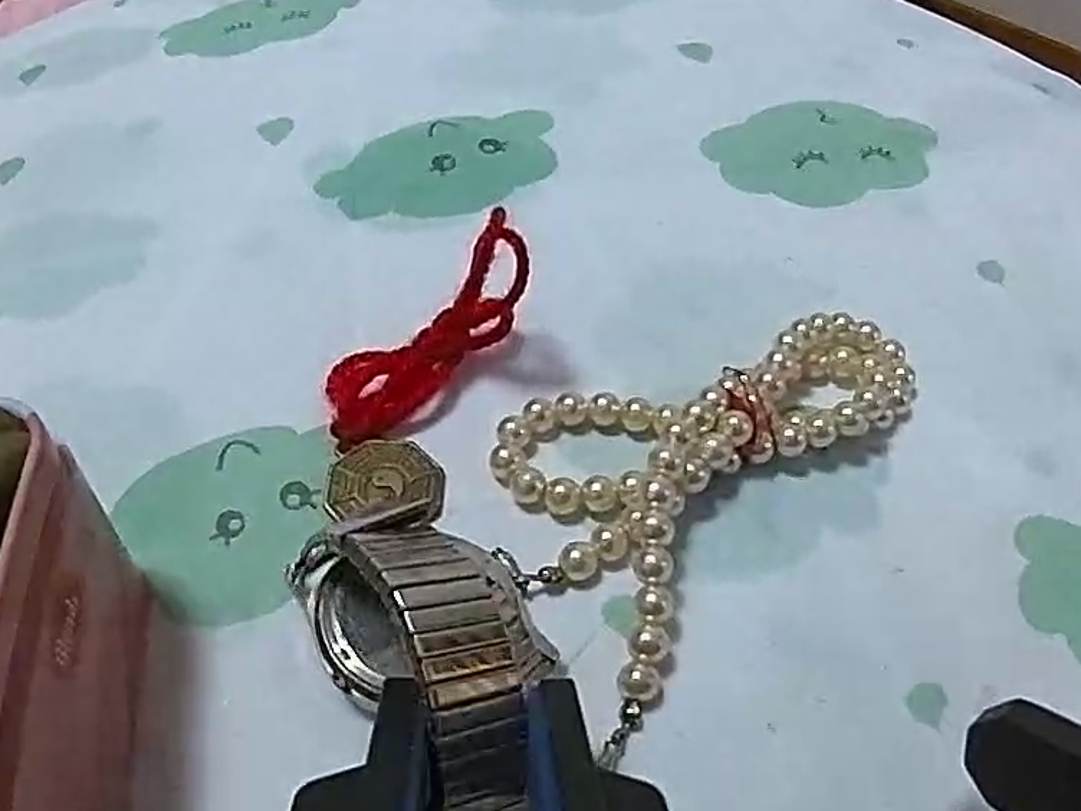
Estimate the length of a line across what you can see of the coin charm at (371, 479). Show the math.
Real size ≈ 2.3 cm
Edge pixels: (329, 478), (445, 482)
Size in pixels = √((445 − 329)² + (482 − 478)²) = 116 px
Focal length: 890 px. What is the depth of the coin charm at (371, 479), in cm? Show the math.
Distance from the camera = focal length × real size ÷ size in pixels = 890 × 2.3 ÷ 116 = 17.6 cm
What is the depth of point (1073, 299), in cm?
18.3
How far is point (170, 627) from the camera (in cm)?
15.5
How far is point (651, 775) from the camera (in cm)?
13.3
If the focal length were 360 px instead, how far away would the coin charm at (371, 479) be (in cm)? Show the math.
Distance from the camera = focal length × real size ÷ size in pixels = 360 × 2.3 ÷ 116 = 7.1 cm
